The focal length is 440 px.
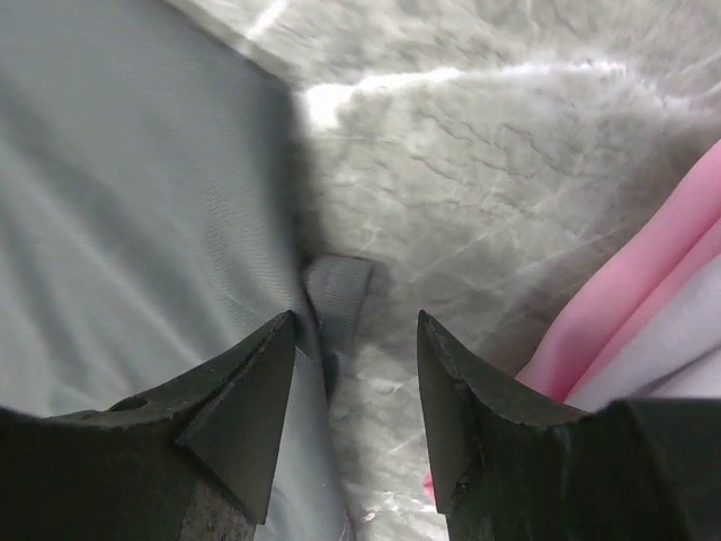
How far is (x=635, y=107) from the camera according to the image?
113mm

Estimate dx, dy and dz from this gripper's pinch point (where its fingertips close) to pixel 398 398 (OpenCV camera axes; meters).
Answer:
(0.017, 0.033, 0.025)

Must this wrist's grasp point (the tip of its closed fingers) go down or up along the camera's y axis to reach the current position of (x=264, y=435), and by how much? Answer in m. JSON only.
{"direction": "down", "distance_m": 0.022}

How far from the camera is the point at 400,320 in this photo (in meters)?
0.158

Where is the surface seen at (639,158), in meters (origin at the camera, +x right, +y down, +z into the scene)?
(0.073, -0.030, 0.118)

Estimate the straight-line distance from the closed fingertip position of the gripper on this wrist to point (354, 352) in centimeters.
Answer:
2.3

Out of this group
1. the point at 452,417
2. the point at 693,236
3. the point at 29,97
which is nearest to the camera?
the point at 452,417

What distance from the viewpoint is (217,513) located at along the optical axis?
78 mm

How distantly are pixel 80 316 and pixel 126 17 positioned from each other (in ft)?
0.415

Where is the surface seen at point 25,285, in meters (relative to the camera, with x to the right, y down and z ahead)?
(-0.150, 0.008, 0.191)

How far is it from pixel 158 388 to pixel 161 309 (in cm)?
10.1

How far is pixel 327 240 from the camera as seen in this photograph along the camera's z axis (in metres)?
0.150

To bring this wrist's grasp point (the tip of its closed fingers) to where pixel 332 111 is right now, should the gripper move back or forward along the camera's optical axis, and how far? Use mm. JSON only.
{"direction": "back", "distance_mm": 19}

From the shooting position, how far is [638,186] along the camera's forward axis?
122 millimetres

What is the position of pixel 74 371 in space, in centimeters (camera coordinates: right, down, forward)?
(-14.1, 4.9, 21.0)

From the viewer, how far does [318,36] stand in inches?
4.80

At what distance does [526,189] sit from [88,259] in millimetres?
165

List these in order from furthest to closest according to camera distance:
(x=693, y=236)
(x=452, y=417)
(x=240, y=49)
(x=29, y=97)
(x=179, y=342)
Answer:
1. (x=179, y=342)
2. (x=29, y=97)
3. (x=240, y=49)
4. (x=693, y=236)
5. (x=452, y=417)

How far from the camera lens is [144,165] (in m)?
0.151

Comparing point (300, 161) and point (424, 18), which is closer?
point (424, 18)

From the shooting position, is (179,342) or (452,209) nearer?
(452,209)

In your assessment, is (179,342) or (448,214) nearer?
(448,214)

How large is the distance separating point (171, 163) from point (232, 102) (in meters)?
0.033

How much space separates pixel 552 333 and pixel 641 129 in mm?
61

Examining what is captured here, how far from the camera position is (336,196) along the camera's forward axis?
5.59 inches

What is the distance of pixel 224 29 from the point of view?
126mm

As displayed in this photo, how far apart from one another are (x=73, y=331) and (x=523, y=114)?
204 mm
